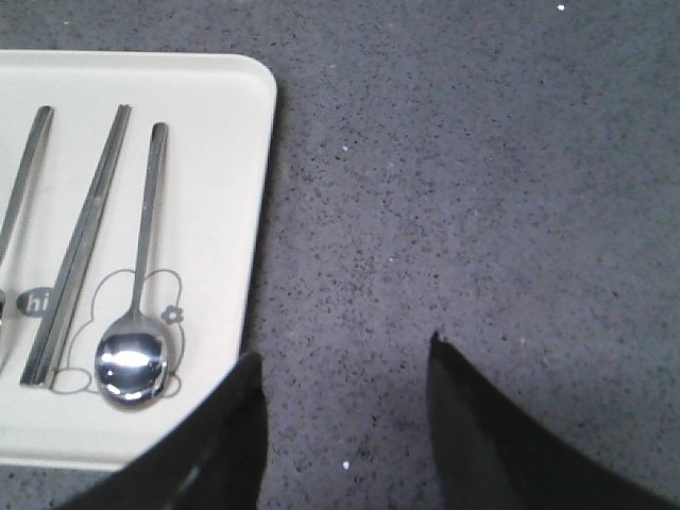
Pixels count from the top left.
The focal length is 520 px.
Moving sideways at a steady speed, the tray at (216, 100) would exit the picture slowest by heading which way, right or left?

Right

If the goal is to get the tray at (216, 100) farther from the photo's vertical midline, should I tap its left or right side?

Right

